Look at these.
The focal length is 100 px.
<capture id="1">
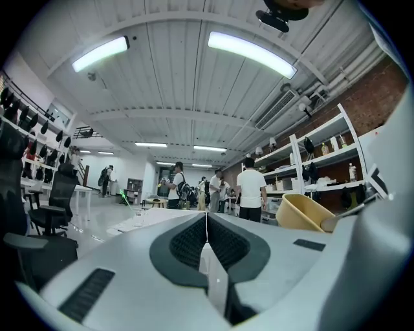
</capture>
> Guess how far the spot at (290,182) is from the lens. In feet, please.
5.3 ft.
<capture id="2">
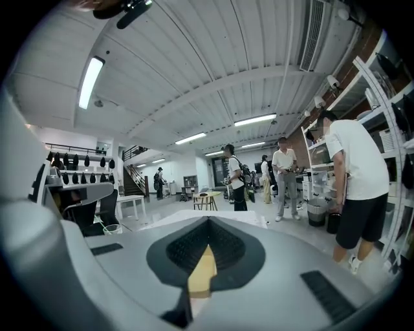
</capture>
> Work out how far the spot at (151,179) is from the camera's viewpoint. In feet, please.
19.5 ft.
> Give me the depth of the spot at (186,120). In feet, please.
9.8 ft.
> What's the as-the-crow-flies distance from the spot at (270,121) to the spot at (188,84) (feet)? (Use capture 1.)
6.8 ft.
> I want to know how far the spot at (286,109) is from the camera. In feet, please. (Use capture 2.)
8.3 ft.
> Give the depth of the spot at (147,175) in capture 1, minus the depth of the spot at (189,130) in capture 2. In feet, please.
4.3 ft.
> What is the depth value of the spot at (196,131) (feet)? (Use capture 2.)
12.5 ft.
